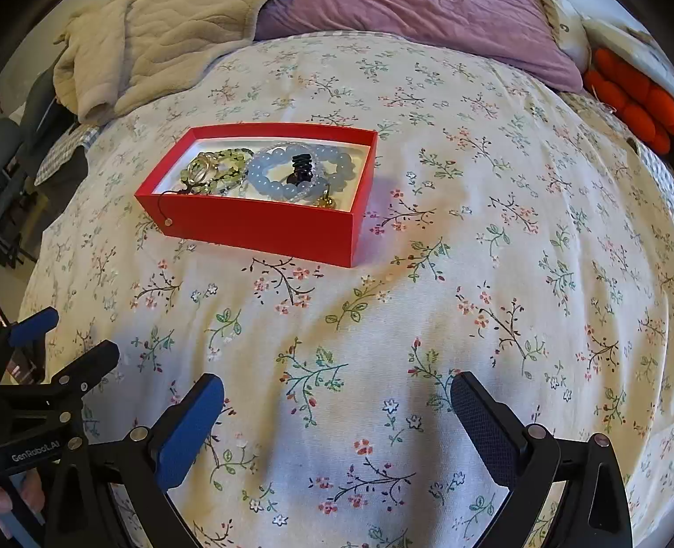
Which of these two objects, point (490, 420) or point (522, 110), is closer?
point (490, 420)

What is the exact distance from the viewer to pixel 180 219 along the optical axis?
187 millimetres

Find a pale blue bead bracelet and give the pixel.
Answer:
(292, 172)

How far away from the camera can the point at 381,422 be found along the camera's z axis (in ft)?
0.466

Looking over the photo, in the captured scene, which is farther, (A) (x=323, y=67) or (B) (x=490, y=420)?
(A) (x=323, y=67)

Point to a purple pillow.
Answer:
(425, 21)

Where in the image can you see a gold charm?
(326, 202)

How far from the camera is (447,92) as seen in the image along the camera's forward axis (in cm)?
29.7

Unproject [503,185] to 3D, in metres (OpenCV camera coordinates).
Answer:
(0.166, -0.092, 0.227)

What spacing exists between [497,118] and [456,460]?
0.388 meters

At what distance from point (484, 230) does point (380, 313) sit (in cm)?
11.4

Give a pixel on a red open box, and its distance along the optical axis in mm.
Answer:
(266, 225), 172 mm

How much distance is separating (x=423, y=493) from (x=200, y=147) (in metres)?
0.327

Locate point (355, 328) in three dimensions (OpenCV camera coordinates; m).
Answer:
(0.012, 0.035, 0.169)

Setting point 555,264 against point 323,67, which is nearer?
point 555,264

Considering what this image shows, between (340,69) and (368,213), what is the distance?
0.263 meters

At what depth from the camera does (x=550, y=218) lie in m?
0.207

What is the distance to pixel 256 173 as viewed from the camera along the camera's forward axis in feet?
0.626

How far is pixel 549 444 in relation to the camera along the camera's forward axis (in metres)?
0.047

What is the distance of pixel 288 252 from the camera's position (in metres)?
0.194

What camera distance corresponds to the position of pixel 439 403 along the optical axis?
14.3 centimetres
